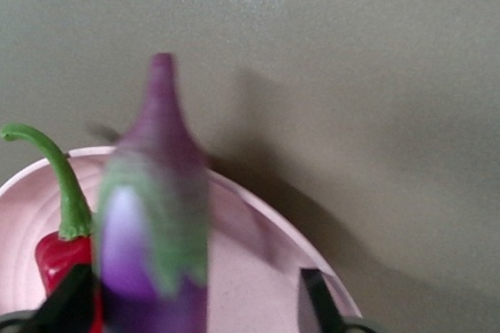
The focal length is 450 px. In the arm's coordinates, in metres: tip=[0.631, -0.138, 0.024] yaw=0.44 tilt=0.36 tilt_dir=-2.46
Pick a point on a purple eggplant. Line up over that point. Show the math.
Purple eggplant: pixel (153, 214)
Where the gripper would land: (196, 300)
Offset right in the picture ≈ -0.001 m
Offset up in the picture ≈ 0.043 m
Picture right, in the arm's axes = (cos(yaw), sin(yaw)) = (cos(0.44), sin(0.44)) = (0.905, 0.426)
Picture up, in the arm's axes = (-sin(yaw), cos(yaw)) = (-0.426, 0.905)
Move = offset right × picture right + offset up × picture up = -0.001 × (0.905, 0.426) + 0.043 × (-0.426, 0.905) = (-0.019, 0.038) m
Target = tip + move = (0.631, -0.138) + (-0.019, 0.038) = (0.612, -0.100) m
Distance to move = √((-0.019)² + 0.038²) = 0.042 m
Lined up before moving (within 0.02 m)? 0.042 ≥ 0.02, so no
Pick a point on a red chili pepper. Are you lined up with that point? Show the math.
Red chili pepper: pixel (63, 248)
Where the gripper would land: (196, 300)
Offset right in the picture ≈ -0.051 m
Offset up in the picture ≈ 0.018 m
Picture right, in the arm's axes = (cos(yaw), sin(yaw)) = (cos(0.44), sin(0.44)) = (0.905, 0.426)
Picture up, in the arm's axes = (-sin(yaw), cos(yaw)) = (-0.426, 0.905)
Move = offset right × picture right + offset up × picture up = -0.051 × (0.905, 0.426) + 0.018 × (-0.426, 0.905) = (-0.054, -0.005) m
Target = tip + move = (0.631, -0.138) + (-0.054, -0.005) = (0.577, -0.143) m
Distance to move = √((-0.054)² + (-0.005)²) = 0.054 m
Lined up (within 0.02 m)? 0.054 ≥ 0.02, so no
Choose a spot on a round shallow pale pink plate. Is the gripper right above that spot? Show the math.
Round shallow pale pink plate: pixel (260, 253)
Where the gripper would land: (196, 300)
Offset right in the picture ≈ 0.019 m
Offset up in the picture ≈ 0.011 m
Picture right, in the arm's axes = (cos(yaw), sin(yaw)) = (cos(0.44), sin(0.44)) = (0.905, 0.426)
Picture up, in the arm's axes = (-sin(yaw), cos(yaw)) = (-0.426, 0.905)
Move = offset right × picture right + offset up × picture up = 0.019 × (0.905, 0.426) + 0.011 × (-0.426, 0.905) = (0.013, 0.018) m
Target = tip + move = (0.631, -0.138) + (0.013, 0.018) = (0.644, -0.120) m
Distance to move = √(0.013² + 0.018²) = 0.022 m
Lined up (within 0.02 m)? 0.022 ≥ 0.02, so no
